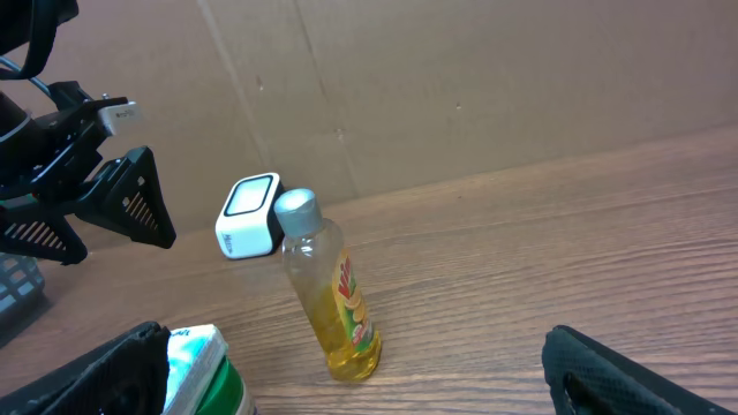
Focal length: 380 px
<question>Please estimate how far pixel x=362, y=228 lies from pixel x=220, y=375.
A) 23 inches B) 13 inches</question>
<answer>B</answer>
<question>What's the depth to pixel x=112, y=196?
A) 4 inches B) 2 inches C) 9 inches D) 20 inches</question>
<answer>C</answer>
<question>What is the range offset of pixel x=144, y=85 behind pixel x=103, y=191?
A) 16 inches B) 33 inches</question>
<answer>A</answer>
